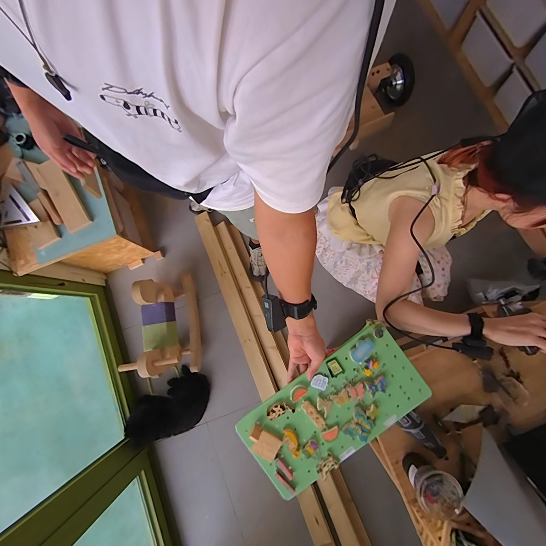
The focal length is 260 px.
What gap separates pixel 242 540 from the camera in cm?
121.3

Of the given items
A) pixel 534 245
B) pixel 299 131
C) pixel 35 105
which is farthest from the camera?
pixel 534 245

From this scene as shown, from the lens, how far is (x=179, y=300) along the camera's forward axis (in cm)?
137.8

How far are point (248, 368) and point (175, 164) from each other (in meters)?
1.174

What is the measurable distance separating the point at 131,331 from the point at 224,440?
766 millimetres

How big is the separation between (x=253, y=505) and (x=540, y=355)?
4.824 feet

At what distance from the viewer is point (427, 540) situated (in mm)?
632

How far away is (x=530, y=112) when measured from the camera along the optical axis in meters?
0.412

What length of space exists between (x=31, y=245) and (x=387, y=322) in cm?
122.3

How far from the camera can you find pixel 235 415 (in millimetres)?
1428

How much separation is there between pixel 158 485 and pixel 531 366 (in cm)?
157.8

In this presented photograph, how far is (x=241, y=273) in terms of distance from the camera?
55.17 inches

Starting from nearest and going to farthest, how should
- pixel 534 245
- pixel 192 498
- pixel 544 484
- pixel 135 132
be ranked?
pixel 135 132 → pixel 544 484 → pixel 534 245 → pixel 192 498

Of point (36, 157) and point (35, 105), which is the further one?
point (36, 157)

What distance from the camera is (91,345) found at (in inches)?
65.02

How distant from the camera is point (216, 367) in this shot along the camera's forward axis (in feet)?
4.434

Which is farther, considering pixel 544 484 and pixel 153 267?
pixel 153 267

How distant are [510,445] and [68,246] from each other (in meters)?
1.500

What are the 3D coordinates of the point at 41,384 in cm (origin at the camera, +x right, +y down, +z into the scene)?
(-139.1, 66.8, 154.6)

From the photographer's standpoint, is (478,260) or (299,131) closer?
(299,131)

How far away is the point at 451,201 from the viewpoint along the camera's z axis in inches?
23.23

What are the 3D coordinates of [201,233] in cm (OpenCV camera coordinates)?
(-40.1, -22.6, 145.4)

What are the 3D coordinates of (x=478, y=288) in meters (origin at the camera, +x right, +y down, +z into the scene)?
(1.021, 0.078, 1.276)
